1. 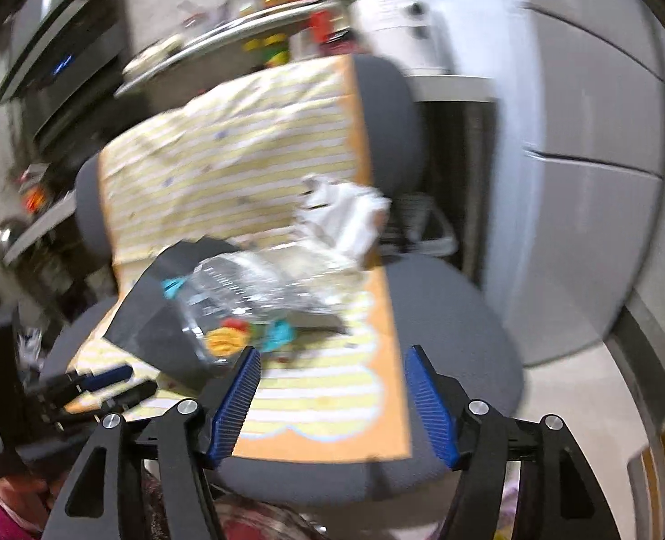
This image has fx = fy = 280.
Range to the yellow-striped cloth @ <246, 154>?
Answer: Close to 41.7 centimeters.
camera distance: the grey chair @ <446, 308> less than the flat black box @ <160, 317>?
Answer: no
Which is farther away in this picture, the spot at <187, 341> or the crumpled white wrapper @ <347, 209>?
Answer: The crumpled white wrapper @ <347, 209> is farther.
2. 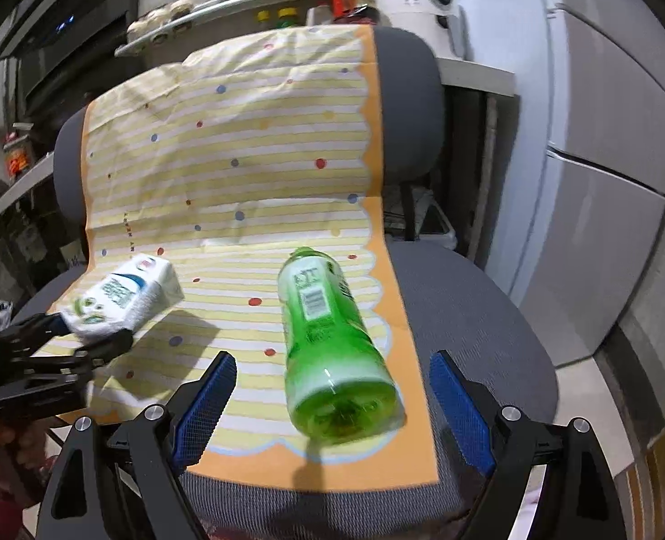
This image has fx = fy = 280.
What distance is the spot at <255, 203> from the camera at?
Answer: 40.2 centimeters from the camera.
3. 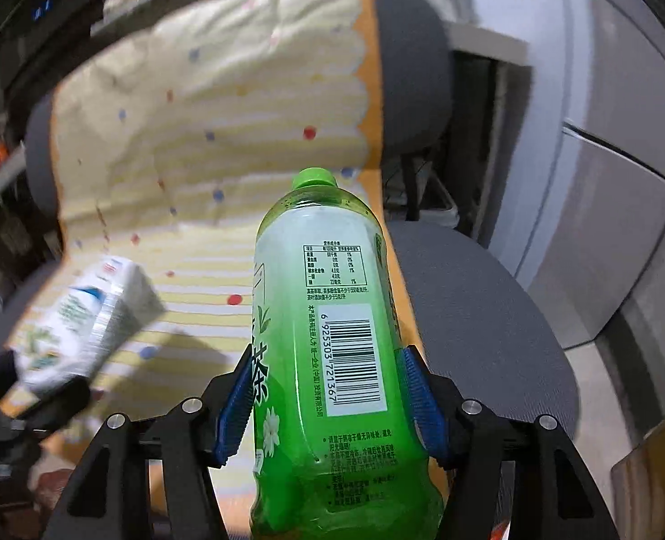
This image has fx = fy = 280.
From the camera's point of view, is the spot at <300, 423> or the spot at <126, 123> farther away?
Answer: That would be the spot at <126, 123>.
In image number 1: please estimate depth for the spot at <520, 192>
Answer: It's 44.0 centimeters away.
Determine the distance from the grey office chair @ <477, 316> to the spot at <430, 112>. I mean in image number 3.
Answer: It's about 25.4 centimeters.
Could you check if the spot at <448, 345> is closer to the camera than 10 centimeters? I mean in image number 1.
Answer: no
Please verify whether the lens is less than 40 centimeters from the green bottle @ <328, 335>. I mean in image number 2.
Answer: yes
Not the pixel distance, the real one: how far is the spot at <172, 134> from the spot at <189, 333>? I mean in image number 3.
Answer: That's roughly 25.7 centimeters.
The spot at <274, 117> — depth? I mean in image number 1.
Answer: It's about 40.2 centimeters away.
